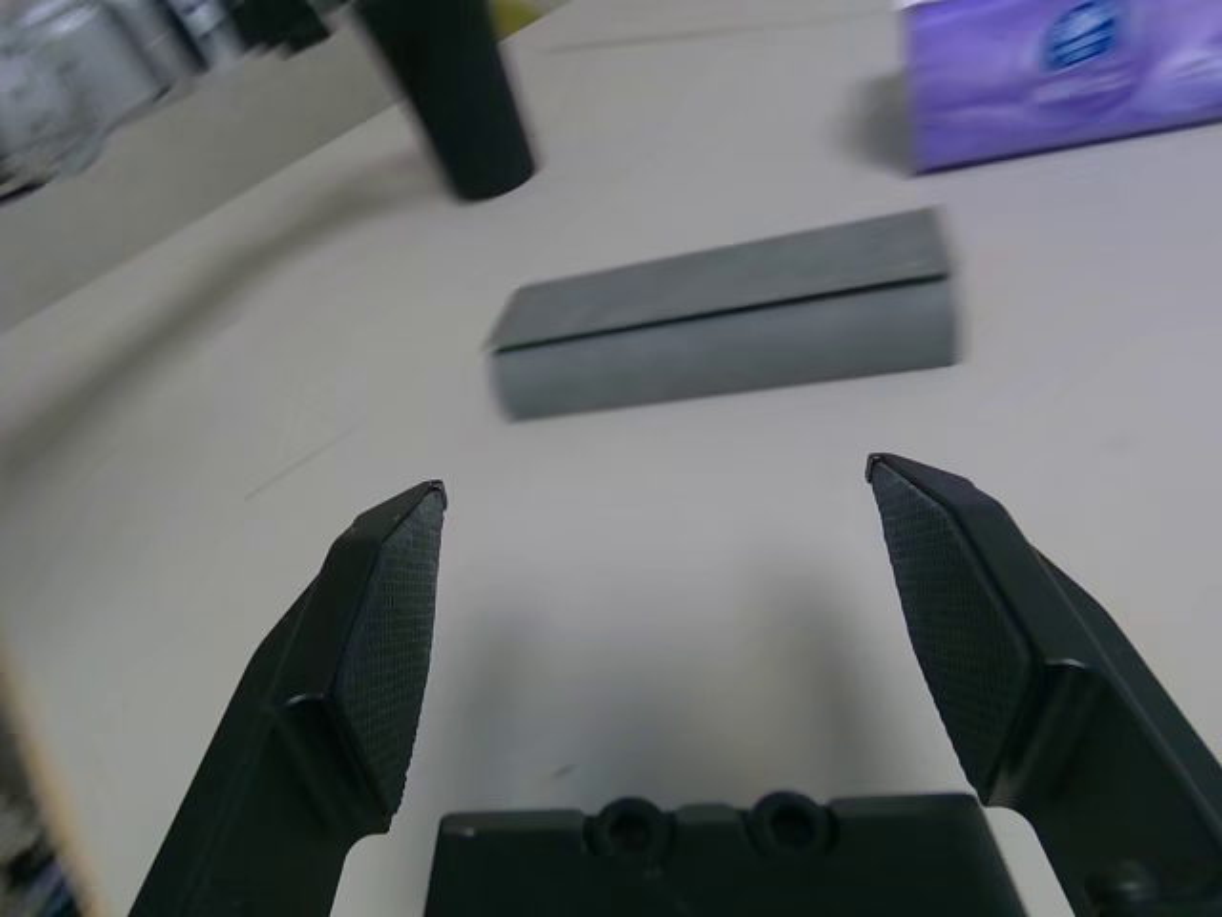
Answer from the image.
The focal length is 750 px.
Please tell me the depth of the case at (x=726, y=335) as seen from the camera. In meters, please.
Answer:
0.24 m
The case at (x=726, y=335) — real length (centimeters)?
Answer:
15 cm
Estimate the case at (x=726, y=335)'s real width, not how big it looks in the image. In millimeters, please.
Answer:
52 mm
